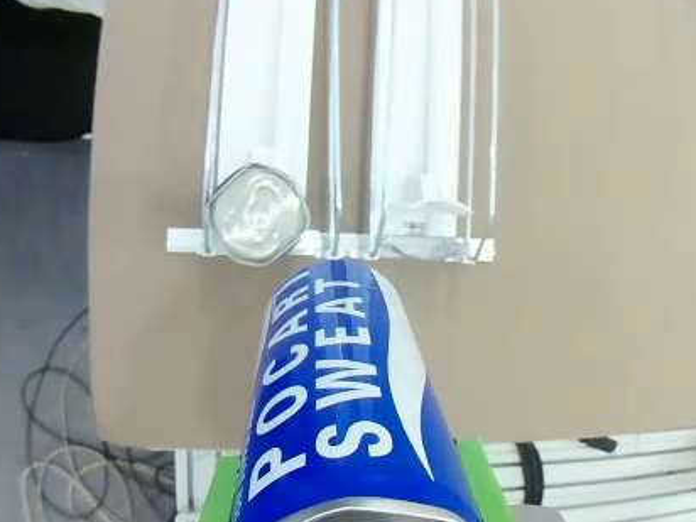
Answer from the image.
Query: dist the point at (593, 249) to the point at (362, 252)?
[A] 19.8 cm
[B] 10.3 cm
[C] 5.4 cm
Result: A
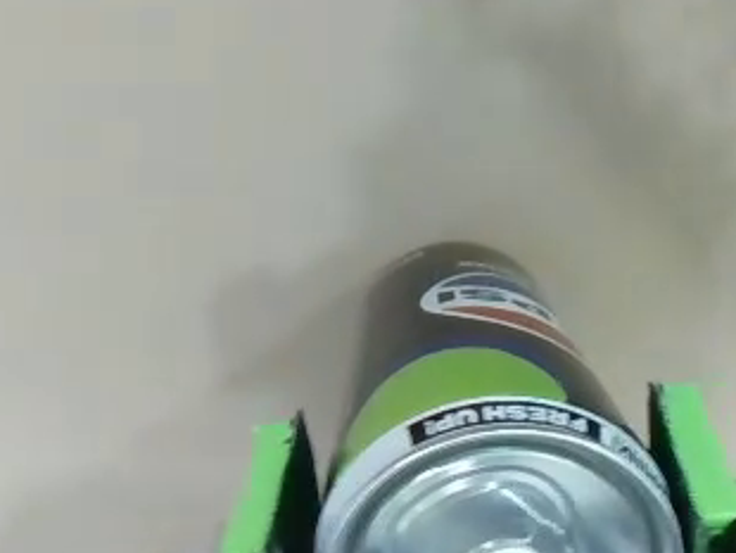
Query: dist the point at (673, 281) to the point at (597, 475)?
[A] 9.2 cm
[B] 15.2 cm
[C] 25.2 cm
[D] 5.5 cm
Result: B
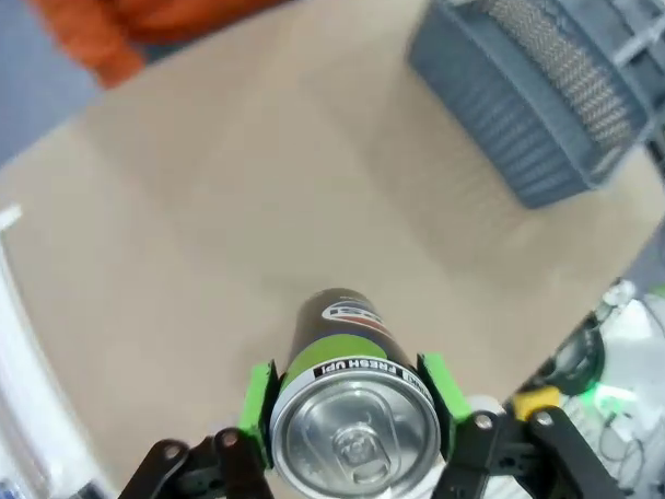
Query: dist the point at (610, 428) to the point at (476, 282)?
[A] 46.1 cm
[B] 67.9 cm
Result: A
